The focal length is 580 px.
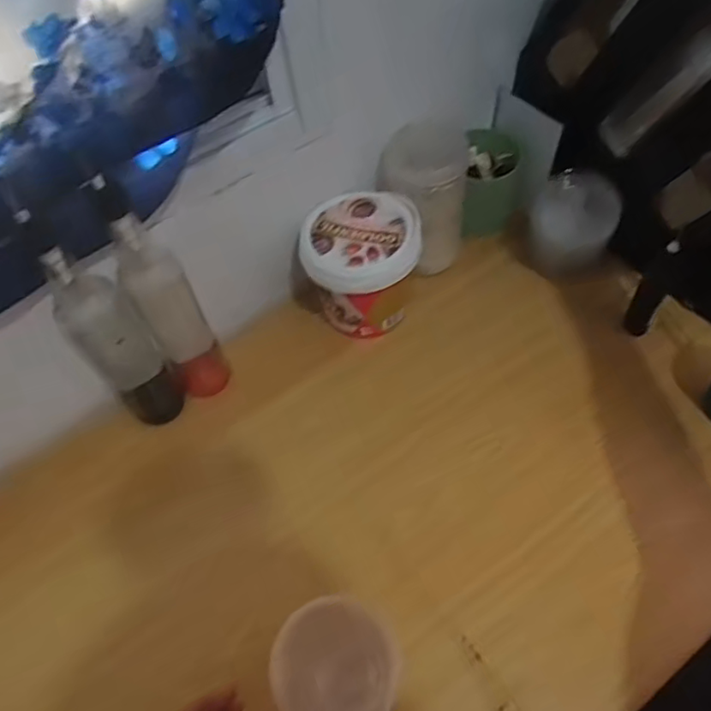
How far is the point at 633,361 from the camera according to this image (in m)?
0.652

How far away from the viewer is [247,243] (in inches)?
28.88

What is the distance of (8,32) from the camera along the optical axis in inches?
14.94

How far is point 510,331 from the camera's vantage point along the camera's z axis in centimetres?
66.5

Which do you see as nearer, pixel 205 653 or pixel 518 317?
pixel 205 653

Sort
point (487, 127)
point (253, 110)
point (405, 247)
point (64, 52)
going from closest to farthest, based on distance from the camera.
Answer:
point (64, 52) < point (253, 110) < point (405, 247) < point (487, 127)

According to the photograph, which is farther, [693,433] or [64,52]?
[693,433]

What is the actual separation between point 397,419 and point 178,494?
265 mm

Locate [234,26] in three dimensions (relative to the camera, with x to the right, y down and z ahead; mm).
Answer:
(-87, -237, 422)

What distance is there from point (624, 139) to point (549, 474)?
1.229 feet

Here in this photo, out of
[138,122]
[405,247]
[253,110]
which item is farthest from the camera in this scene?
[405,247]

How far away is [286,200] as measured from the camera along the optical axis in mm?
735

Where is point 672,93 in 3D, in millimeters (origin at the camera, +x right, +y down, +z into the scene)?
(309, -255, 570)

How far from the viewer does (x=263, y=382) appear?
28.34 inches

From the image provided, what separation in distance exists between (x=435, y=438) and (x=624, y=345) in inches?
9.45

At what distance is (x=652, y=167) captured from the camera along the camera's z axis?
0.635m

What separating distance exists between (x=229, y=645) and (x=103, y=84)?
53.2cm

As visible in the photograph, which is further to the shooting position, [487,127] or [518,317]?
[487,127]

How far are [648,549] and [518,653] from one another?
160 mm

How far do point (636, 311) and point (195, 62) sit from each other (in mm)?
526

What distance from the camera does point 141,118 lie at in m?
0.473

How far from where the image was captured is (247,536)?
0.652 m

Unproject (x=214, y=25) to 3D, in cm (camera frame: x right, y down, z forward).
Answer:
(-10.2, -23.9, 42.3)
